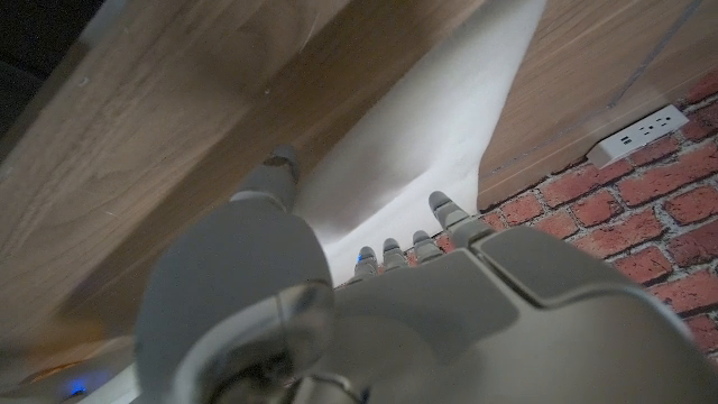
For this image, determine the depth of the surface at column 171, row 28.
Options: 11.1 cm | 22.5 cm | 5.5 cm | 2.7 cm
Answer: 11.1 cm
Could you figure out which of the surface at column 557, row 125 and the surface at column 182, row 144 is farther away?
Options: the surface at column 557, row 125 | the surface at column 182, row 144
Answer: the surface at column 557, row 125
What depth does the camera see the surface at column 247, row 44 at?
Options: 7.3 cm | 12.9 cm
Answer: 12.9 cm
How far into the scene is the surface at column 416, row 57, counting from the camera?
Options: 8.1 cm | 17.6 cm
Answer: 17.6 cm
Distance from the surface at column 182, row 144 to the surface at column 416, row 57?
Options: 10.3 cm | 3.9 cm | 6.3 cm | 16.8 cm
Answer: 16.8 cm
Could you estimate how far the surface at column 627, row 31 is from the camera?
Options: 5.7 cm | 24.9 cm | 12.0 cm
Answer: 24.9 cm
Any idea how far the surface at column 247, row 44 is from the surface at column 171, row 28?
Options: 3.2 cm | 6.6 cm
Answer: 3.2 cm
